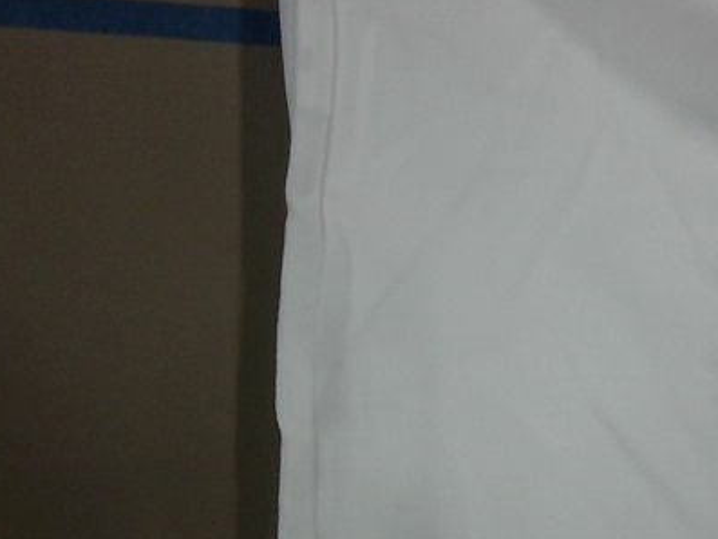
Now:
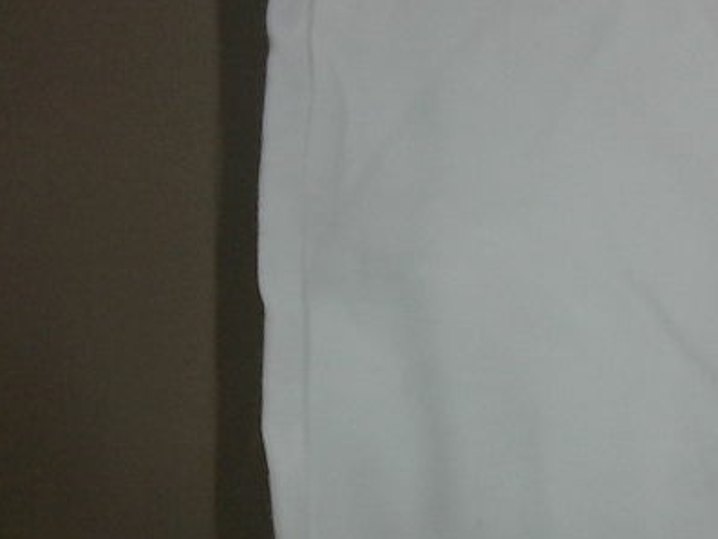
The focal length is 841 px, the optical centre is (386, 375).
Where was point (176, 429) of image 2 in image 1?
[248, 521]
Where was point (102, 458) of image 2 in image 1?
out of view
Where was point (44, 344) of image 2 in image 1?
[146, 453]
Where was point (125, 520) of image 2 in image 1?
out of view
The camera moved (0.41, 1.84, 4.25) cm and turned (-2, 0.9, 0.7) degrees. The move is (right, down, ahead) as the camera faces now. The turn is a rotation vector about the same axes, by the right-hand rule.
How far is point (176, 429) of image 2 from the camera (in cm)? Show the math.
Match in image 1: (248, 521)
Lens distortion: small
Without the rotation = (248, 521) rotated by (2, -0.9, -0.7) degrees = (237, 493)
Disparity in y = 493 - 429 = 64 px
Pixels from centre = 493 - 375 = 118 px
Depth = (focal length * move down - pixels from centre * move ahead) / disparity = (841 * 1.84 - 118 * 4.25) / 64 = (1547.44 - 501.5) / 64 = 1045.94 / 64 = 16.3 cm
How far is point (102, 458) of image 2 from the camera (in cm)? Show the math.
Match in image 1: out of view, so can't triangulate
Estimated depth: about 16.1 cm
